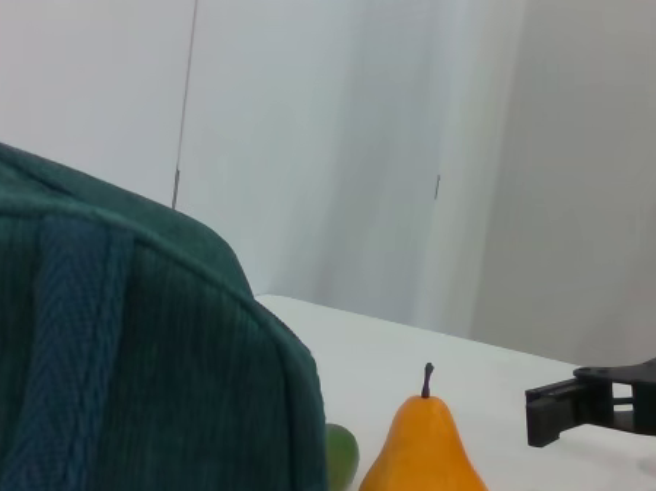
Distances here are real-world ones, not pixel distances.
(1) Between the spot at column 292, row 299 and the spot at column 302, row 274, how far is it?
Solution: 0.09 metres
(2) Between the spot at column 490, row 228 and the spot at column 497, row 72, how far is it?
Solution: 0.28 metres
(3) Between the spot at column 372, row 421 and the spot at column 620, row 179, how far is it?
Solution: 1.05 metres
(4) Which is closer to where the photo was taken from, the spot at column 372, row 421 or the spot at column 292, row 299?
Solution: the spot at column 372, row 421
(5) How far into the scene is the spot at column 620, row 179, counting from the camera?
Solution: 1.55 metres
